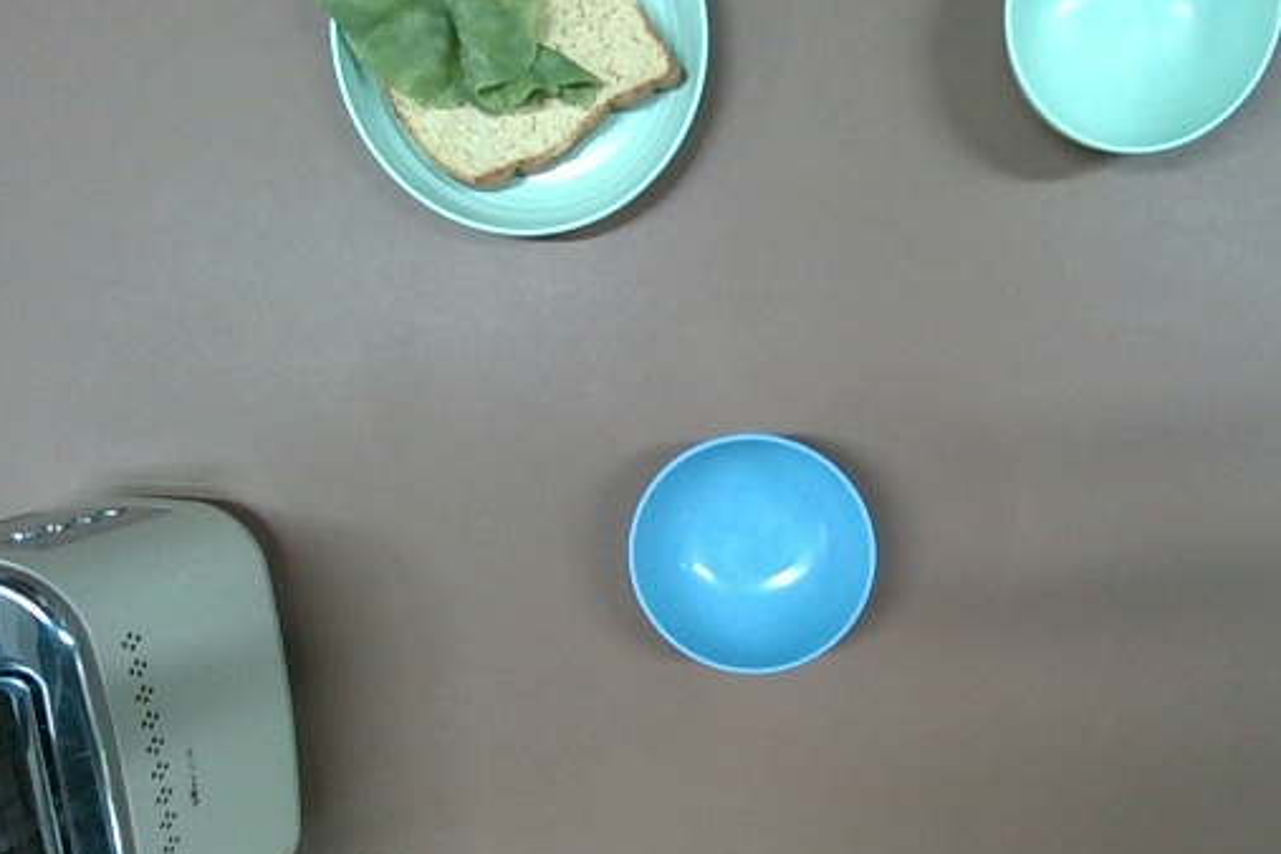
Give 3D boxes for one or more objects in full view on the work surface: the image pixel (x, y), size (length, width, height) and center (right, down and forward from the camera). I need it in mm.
- blue bowl: [751, 554], [137, 132, 37], [66, 73, 568] mm

